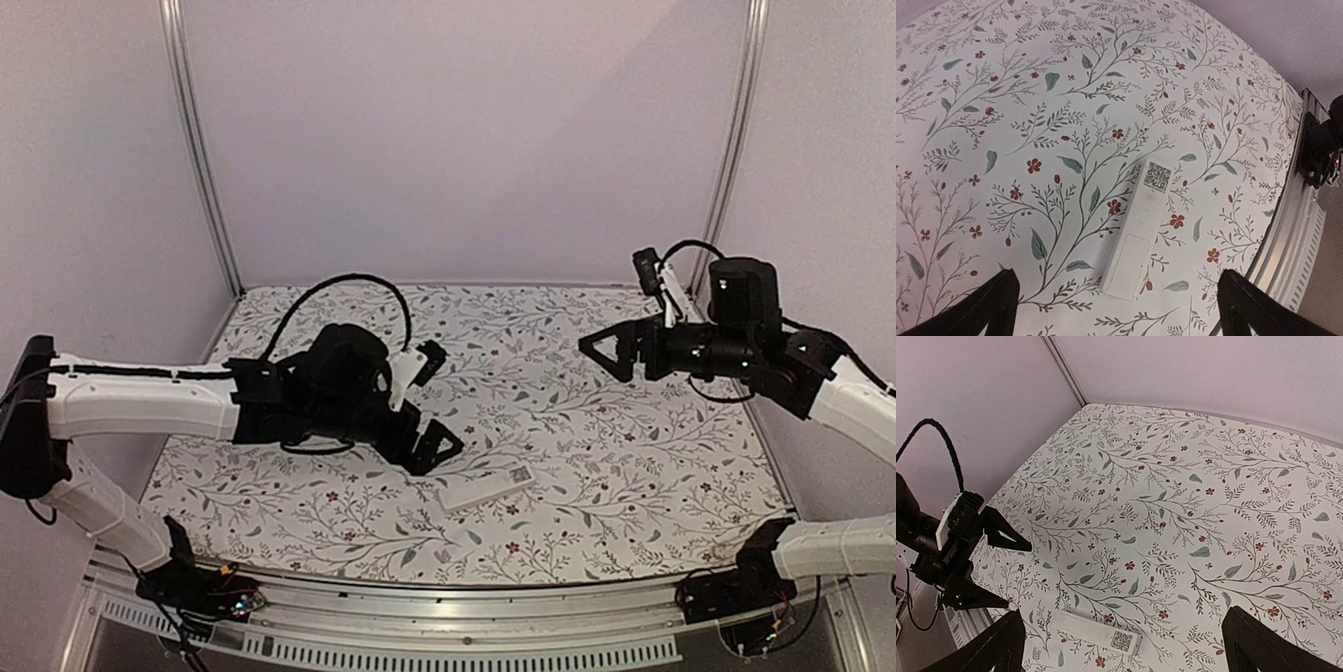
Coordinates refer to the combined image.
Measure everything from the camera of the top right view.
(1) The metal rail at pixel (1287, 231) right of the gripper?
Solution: yes
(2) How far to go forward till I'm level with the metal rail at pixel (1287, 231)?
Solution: ~6.3 inches
